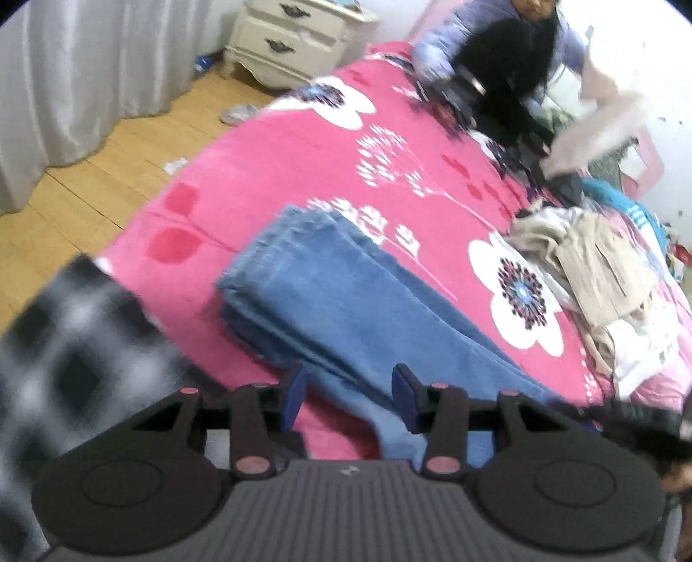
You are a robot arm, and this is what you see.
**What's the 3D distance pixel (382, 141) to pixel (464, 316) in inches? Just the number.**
13.2

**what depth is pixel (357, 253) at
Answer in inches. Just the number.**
12.0

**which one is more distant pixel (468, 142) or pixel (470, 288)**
pixel (468, 142)

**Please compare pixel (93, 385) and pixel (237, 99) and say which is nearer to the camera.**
pixel (93, 385)

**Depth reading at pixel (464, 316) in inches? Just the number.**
14.1

